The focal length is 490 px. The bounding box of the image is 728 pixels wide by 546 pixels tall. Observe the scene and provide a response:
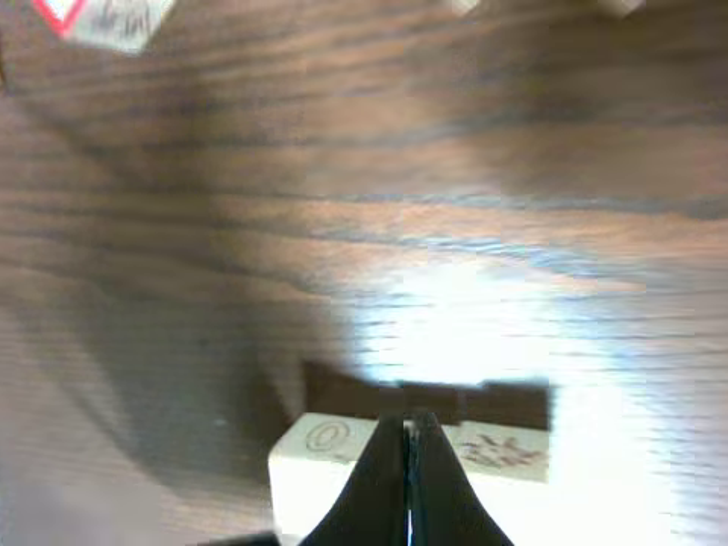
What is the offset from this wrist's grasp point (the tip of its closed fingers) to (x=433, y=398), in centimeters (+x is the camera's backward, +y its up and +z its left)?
(-7.8, -1.0, -1.8)

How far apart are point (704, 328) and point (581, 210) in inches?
1.95

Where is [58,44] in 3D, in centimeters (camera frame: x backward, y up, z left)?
(-19.8, 8.9, 11.8)

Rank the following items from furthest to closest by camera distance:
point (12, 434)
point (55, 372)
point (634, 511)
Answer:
1. point (12, 434)
2. point (55, 372)
3. point (634, 511)

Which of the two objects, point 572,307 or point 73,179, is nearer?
point 572,307

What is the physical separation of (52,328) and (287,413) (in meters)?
0.124

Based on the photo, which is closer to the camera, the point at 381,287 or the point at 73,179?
the point at 381,287

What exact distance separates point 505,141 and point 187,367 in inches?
6.14

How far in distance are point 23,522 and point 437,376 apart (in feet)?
0.851

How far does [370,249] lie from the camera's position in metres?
0.169

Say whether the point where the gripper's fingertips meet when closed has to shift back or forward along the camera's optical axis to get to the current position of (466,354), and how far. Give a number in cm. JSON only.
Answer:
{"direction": "forward", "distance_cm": 7.0}

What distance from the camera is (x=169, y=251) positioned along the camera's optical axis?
20.2 centimetres

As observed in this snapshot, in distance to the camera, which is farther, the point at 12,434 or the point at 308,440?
the point at 12,434

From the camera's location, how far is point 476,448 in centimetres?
15.6

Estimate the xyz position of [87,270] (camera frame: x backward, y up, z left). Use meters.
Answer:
(-0.220, 0.001, 0.119)

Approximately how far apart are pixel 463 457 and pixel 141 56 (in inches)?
7.10

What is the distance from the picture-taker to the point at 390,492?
6.5 cm

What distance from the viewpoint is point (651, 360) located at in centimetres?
14.3

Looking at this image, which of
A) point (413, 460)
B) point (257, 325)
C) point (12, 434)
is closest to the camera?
point (413, 460)

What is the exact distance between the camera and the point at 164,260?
0.203 metres

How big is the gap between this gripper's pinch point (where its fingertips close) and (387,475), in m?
0.027

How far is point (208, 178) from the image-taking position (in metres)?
0.187

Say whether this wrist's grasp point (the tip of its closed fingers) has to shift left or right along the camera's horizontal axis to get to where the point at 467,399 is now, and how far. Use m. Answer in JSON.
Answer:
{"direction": "right", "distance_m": 0.029}

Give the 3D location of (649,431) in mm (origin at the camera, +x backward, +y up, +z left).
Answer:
(-148, -50, -90)

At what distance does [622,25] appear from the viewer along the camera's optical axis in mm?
127

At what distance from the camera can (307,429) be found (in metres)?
0.181

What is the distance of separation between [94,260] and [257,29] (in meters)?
0.121
